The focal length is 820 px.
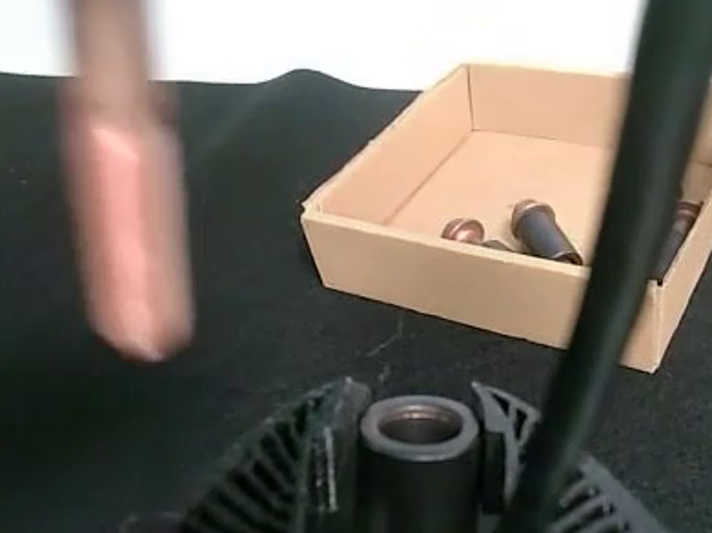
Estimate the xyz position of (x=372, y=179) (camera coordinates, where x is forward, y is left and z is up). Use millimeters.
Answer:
(385, -8, 41)

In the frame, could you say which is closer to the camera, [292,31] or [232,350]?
[232,350]

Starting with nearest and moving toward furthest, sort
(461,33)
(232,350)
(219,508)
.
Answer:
(219,508), (232,350), (461,33)

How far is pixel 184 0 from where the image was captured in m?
0.56

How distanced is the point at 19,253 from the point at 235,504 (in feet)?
1.29

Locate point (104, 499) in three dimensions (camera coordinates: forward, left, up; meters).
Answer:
(0.307, 0.089, -0.084)

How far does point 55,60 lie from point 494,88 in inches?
14.21

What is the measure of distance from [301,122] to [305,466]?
41.9 cm

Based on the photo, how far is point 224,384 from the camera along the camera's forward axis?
0.34m

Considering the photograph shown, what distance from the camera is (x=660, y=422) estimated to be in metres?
0.27

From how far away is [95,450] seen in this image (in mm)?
328

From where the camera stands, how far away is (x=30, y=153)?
0.55 m

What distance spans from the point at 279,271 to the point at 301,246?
0.02m

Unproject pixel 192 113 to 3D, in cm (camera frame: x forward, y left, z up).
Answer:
(55.1, 10.4, 9.8)

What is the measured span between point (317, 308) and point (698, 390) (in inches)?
6.50

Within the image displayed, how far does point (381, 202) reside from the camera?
393 mm

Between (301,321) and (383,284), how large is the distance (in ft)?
0.13

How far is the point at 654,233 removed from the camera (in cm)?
5.6

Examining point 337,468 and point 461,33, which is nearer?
point 337,468

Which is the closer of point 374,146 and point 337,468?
point 337,468

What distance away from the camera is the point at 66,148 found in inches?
21.57

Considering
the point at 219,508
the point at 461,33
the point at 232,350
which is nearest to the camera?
the point at 219,508

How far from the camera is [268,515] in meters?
0.10
